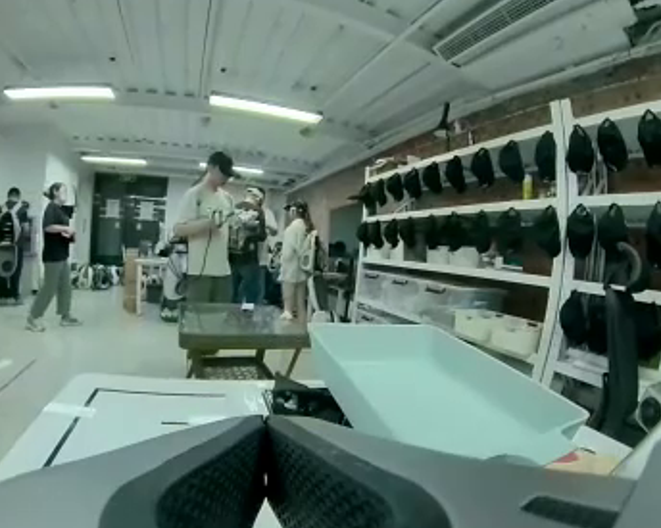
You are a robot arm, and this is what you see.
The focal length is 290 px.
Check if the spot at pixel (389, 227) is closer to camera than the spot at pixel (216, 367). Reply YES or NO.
NO
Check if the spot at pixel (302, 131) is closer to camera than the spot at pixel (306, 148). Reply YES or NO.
YES
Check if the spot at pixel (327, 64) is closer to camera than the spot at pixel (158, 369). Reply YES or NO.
NO
